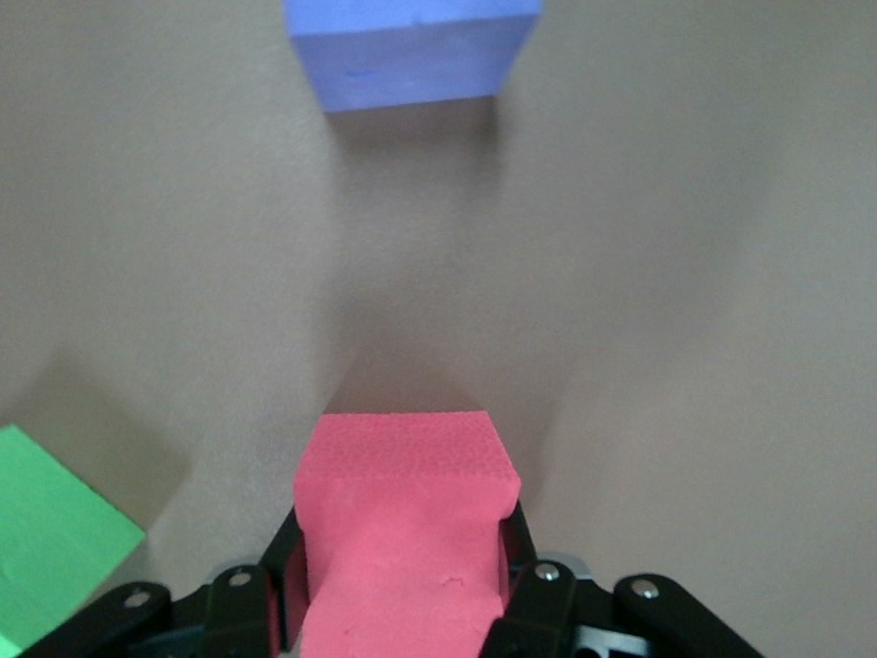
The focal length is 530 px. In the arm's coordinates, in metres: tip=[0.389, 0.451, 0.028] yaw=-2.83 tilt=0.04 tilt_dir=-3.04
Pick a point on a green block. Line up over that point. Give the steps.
Green block: pixel (48, 549)
Spot straight below the gripper: (406, 524)
Gap right in the picture ≈ -0.104 m
Gap up in the picture ≈ -0.001 m
Picture right, in the arm's axes = (cos(yaw), sin(yaw)) = (cos(-2.83), sin(-2.83)) = (-0.952, -0.307)
Picture up, in the arm's axes = (-sin(yaw), cos(yaw)) = (0.307, -0.952)
Move = gap right × picture right + gap up × picture up = -0.104 × (-0.952, -0.307) + (-0.001) × (0.307, -0.952) = (0.099, 0.033) m
Target = tip + move = (0.389, 0.451) + (0.099, 0.033) = (0.488, 0.484) m
Length of the move = √(0.099² + 0.033²) = 0.104 m
Lined up before the move (within 0.02 m)? 0.104 ≥ 0.02, so no
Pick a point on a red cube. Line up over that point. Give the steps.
Red cube: pixel (400, 528)
Spot straight below the gripper: (406, 524)
Gap right in the picture ≈ -0.001 m
Gap up in the picture ≈ 0.012 m
Picture right, in the arm's axes = (cos(yaw), sin(yaw)) = (cos(-2.83), sin(-2.83)) = (-0.952, -0.307)
Picture up, in the arm's axes = (-sin(yaw), cos(yaw)) = (0.307, -0.952)
Move = gap right × picture right + gap up × picture up = -0.001 × (-0.952, -0.307) + 0.012 × (0.307, -0.952) = (0.005, -0.011) m
Target = tip + move = (0.389, 0.451) + (0.005, -0.011) = (0.394, 0.440) m
Length of the move = √(0.005² + (-0.011)²) = 0.012 m
Lined up before the move (within 0.02 m)? 0.012 < 0.02, so yes
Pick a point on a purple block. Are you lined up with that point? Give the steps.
Purple block: pixel (411, 48)
Spot straight below the gripper: (406, 524)
Gap right in the picture ≈ 0.005 m
Gap up in the picture ≈ 0.135 m
Picture right, in the arm's axes = (cos(yaw), sin(yaw)) = (cos(-2.83), sin(-2.83)) = (-0.952, -0.307)
Picture up, in the arm's axes = (-sin(yaw), cos(yaw)) = (0.307, -0.952)
Move = gap right × picture right + gap up × picture up = 0.005 × (-0.952, -0.307) + 0.135 × (0.307, -0.952) = (0.037, -0.130) m
Target = tip + move = (0.389, 0.451) + (0.037, -0.130) = (0.426, 0.321) m
Length of the move = √(0.037² + (-0.130)²) = 0.135 m
Lined up (within 0.02 m)? 0.135 ≥ 0.02, so no
